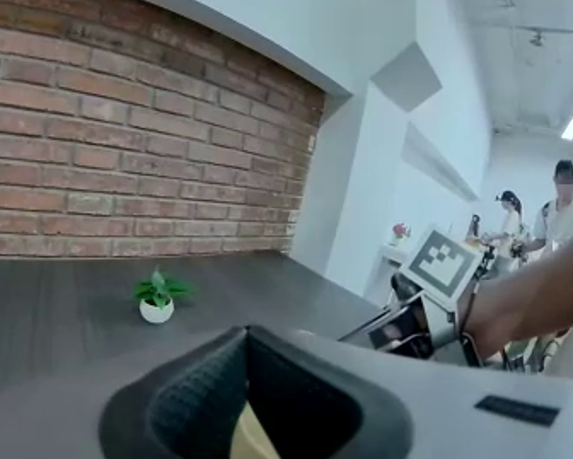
Operator: How far into the scene is point (118,55), counting from the camera?
Robot: The camera sees point (118,55) at a depth of 44.4 cm.
Operator: How far off is point (55,386) from whoever took this picture?
Robot: Point (55,386) sits 23.2 cm from the camera.
Operator: Find the depth of the plant at pixel (154,297).
Robot: Measured from the camera, the plant at pixel (154,297) is 40.3 cm away.
